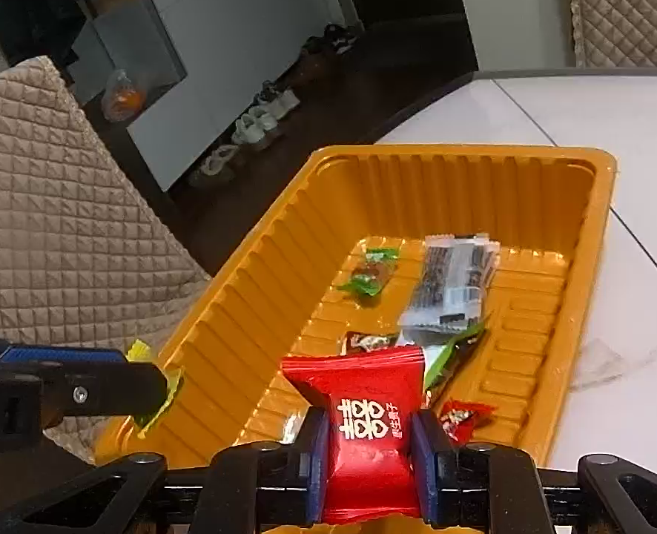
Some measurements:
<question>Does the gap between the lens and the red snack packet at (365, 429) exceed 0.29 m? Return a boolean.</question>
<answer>False</answer>
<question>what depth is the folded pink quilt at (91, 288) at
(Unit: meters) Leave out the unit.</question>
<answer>Not in view.</answer>
